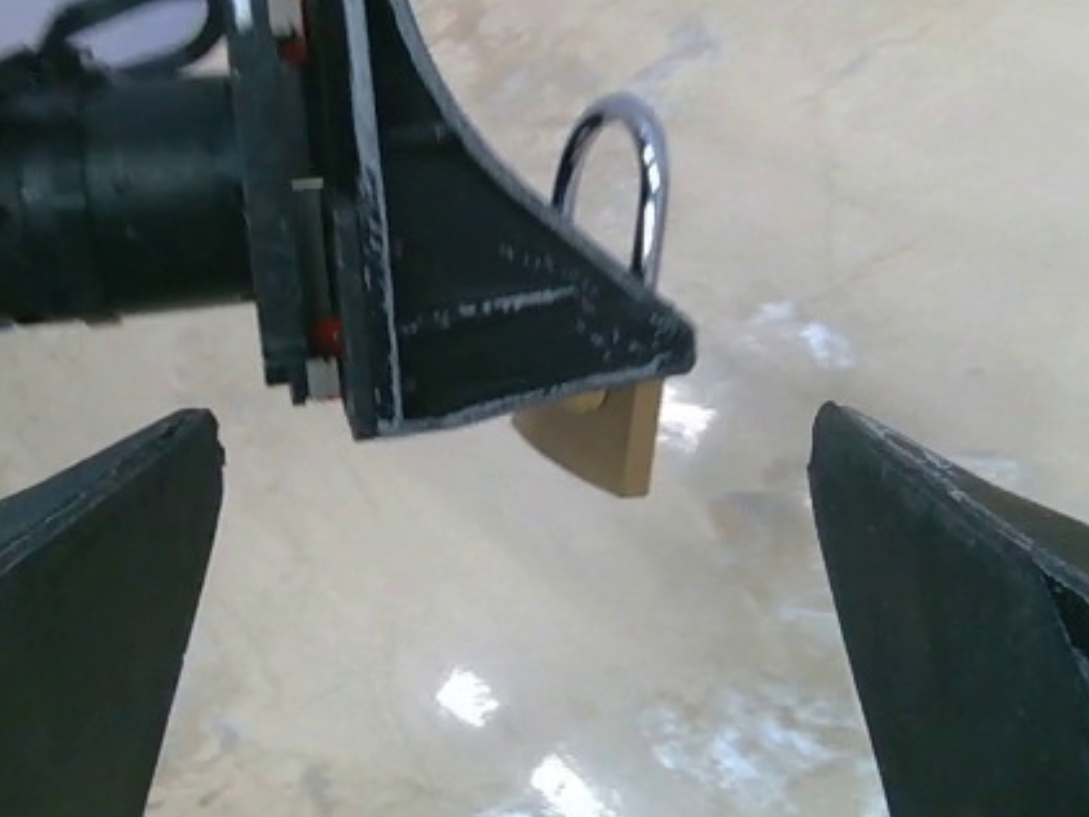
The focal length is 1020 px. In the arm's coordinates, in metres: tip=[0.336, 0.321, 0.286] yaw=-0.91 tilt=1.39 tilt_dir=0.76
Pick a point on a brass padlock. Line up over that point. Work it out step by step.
Brass padlock: at (598, 435)
Spot straight below the gripper: (850, 675)
Error right in the picture ≈ -0.025 m
Error up in the picture ≈ 0.037 m
Picture right, in the arm's axes = (cos(yaw), sin(yaw)) = (cos(-0.91), sin(-0.91)) = (0.614, -0.790)
Picture up, in the arm's axes = (-sin(yaw), cos(yaw)) = (0.790, 0.614)
Move = error right × picture right + error up × picture up = -0.025 × (0.614, -0.790) + 0.037 × (0.790, 0.614) = (0.014, 0.042) m
Target = tip + move = (0.336, 0.321) + (0.014, 0.042) = (0.350, 0.363) m
Distance to move = √(0.014² + 0.042²) = 0.044 m
Lined up before moving (within 0.02 m)? 0.044 ≥ 0.02, so no
